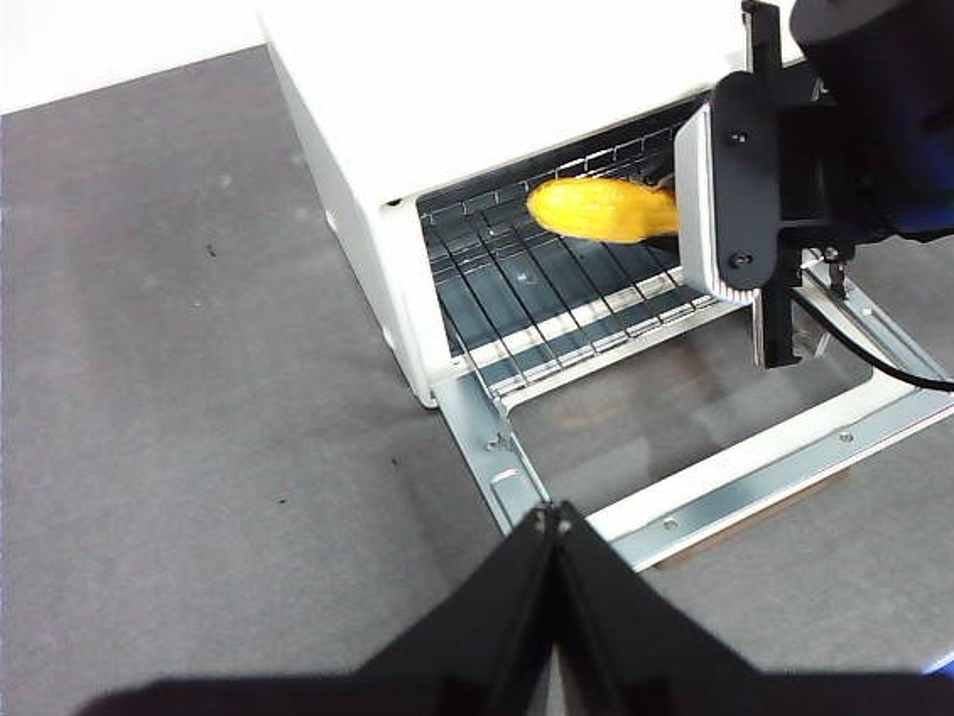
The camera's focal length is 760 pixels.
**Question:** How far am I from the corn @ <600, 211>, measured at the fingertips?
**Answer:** 10.3 inches

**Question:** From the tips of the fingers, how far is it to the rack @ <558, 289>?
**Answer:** 15.5 inches

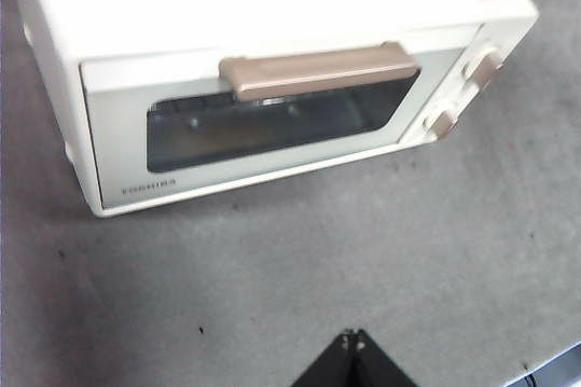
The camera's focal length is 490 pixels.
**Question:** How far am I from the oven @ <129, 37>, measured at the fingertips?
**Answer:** 8.9 inches

